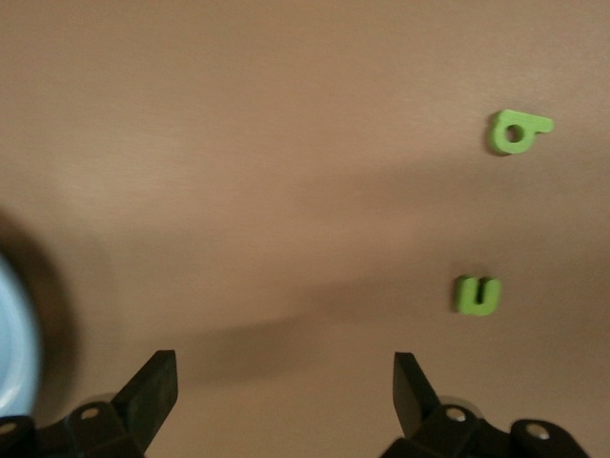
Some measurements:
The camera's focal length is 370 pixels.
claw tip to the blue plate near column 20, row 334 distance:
6.5in
